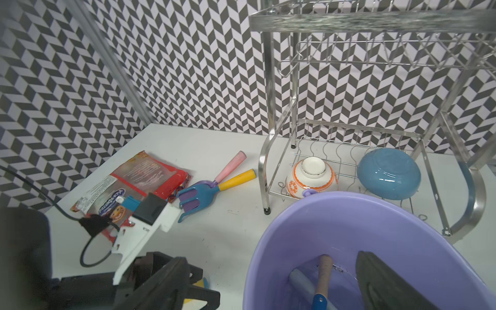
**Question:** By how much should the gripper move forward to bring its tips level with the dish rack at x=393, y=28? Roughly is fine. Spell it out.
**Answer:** Ten centimetres.

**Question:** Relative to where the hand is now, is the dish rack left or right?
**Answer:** Right.

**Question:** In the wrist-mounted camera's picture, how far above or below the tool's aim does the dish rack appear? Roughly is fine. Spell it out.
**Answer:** Up twelve centimetres.

